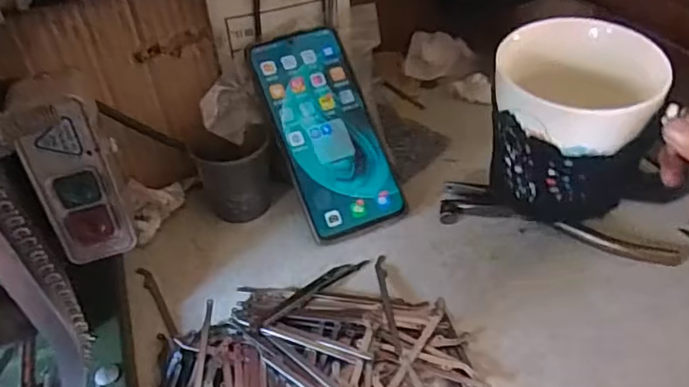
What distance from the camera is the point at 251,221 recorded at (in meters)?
0.46

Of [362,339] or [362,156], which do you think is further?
[362,156]

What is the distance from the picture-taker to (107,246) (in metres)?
0.35

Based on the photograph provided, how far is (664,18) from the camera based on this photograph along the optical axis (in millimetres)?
450

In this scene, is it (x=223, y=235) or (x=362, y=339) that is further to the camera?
(x=223, y=235)

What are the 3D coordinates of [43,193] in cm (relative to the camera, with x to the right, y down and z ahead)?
(-16.4, 0.0, 31.6)

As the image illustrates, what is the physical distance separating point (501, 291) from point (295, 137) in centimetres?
18.3

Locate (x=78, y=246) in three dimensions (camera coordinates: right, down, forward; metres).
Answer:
(-0.155, 0.031, 0.341)

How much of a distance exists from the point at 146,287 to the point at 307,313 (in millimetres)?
123

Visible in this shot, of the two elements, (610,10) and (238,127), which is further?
(610,10)

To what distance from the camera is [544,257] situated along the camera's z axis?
406mm

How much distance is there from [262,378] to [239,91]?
0.22 m

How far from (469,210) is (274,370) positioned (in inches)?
7.57

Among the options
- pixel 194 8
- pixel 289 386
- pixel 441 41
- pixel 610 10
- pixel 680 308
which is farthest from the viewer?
pixel 441 41

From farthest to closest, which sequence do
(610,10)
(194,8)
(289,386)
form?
(610,10) → (194,8) → (289,386)

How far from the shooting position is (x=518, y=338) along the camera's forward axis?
35.6 cm

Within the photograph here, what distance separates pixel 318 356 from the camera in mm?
341

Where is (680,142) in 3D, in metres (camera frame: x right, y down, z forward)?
(0.176, -0.027, 0.304)

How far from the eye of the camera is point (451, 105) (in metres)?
0.56

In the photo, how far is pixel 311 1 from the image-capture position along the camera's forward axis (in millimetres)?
465

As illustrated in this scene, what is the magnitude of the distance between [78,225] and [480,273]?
0.26 meters

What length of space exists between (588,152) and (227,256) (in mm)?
255

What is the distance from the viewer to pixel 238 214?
45.8 cm
